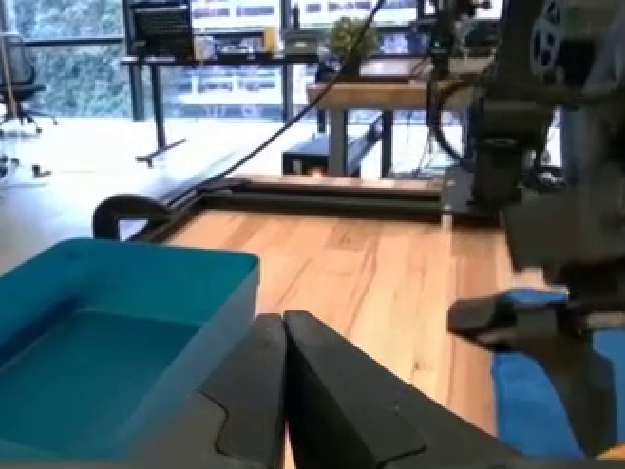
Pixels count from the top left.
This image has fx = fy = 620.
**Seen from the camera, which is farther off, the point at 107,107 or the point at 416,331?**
The point at 107,107

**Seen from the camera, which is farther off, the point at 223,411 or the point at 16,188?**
The point at 16,188

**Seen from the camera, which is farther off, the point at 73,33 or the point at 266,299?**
The point at 73,33

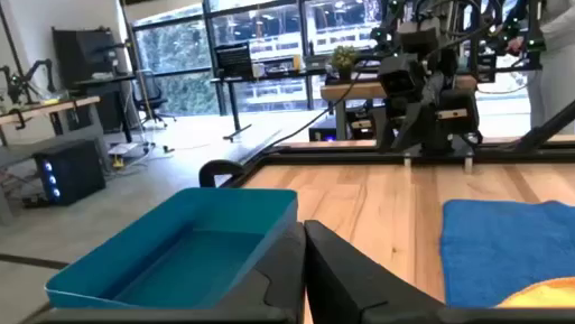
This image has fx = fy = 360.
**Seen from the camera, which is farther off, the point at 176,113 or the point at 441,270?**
The point at 176,113

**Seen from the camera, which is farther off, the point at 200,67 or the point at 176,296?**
The point at 200,67

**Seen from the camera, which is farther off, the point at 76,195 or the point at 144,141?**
The point at 144,141

